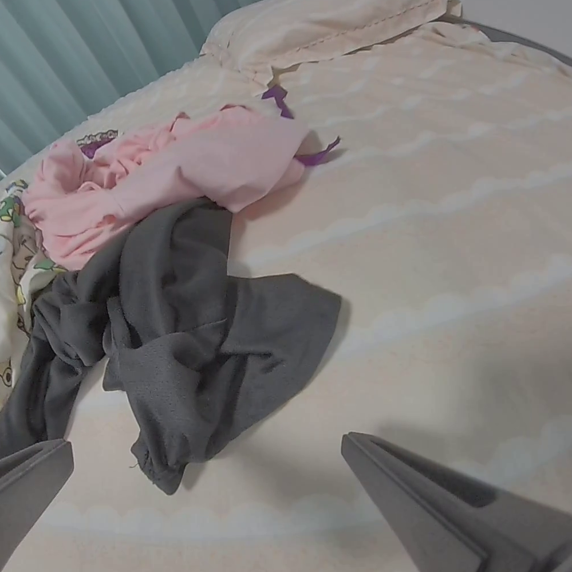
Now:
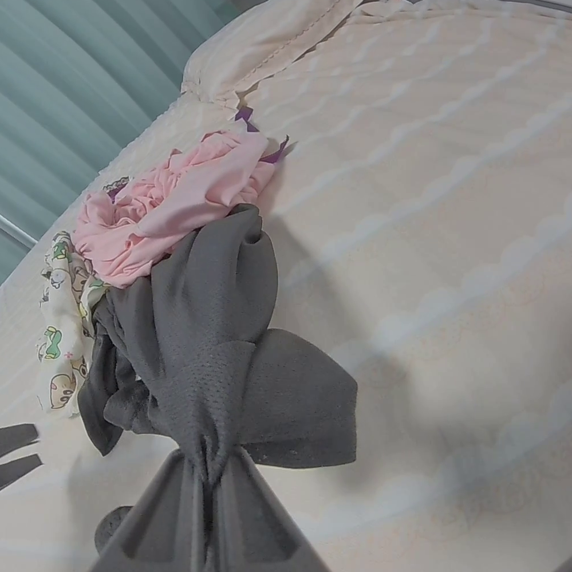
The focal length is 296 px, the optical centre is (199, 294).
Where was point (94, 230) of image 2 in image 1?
[50, 193]
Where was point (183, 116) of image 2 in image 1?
[198, 78]
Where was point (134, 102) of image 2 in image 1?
[146, 51]
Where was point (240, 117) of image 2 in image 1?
[270, 96]
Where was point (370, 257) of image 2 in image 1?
[434, 356]
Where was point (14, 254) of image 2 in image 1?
out of view
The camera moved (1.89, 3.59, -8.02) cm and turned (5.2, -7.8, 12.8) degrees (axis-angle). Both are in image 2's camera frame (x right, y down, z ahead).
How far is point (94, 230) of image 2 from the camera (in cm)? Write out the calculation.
In image 1: (50, 193)
Lens distortion: too large to triangulate
Estimated depth ≈ 34.4 cm
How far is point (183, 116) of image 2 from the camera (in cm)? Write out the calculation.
In image 1: (198, 78)
Lens distortion: too large to triangulate
Estimated depth ≈ 68.7 cm
